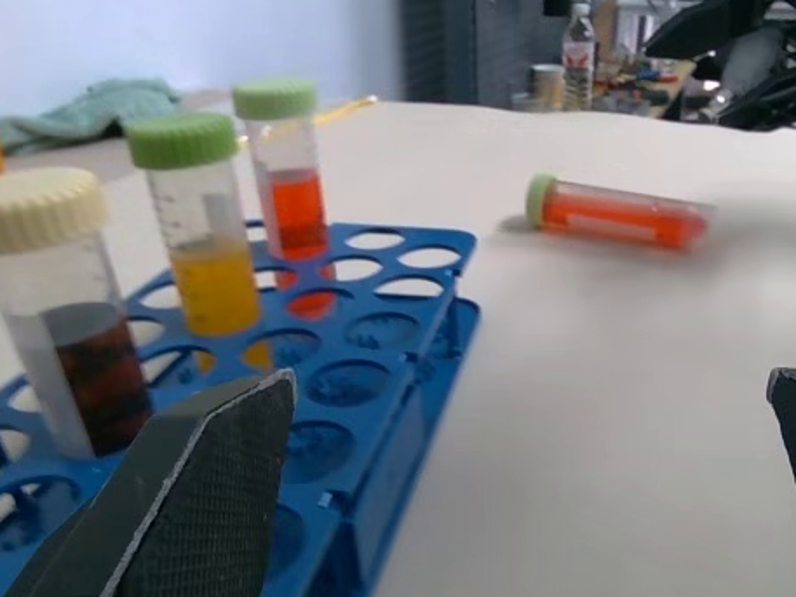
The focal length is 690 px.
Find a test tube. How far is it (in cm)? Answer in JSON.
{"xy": [28, 225], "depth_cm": 16.5}
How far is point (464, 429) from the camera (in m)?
0.269
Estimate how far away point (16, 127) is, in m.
0.663
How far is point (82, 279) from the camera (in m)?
0.179
